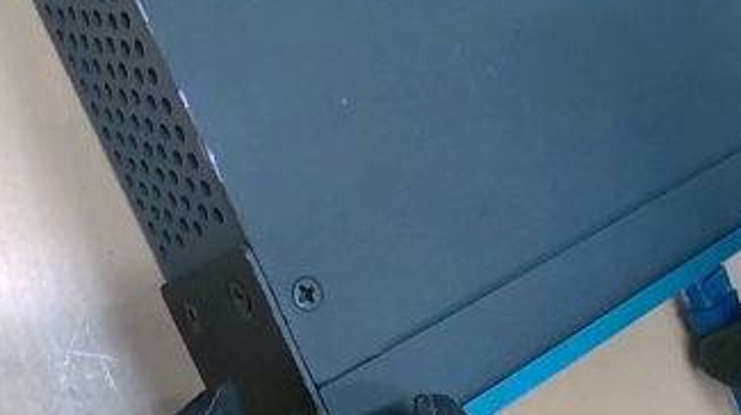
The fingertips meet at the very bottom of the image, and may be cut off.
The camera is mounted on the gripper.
The gap between the jaw tips and the corner bracket at 240,315 is about 2cm.
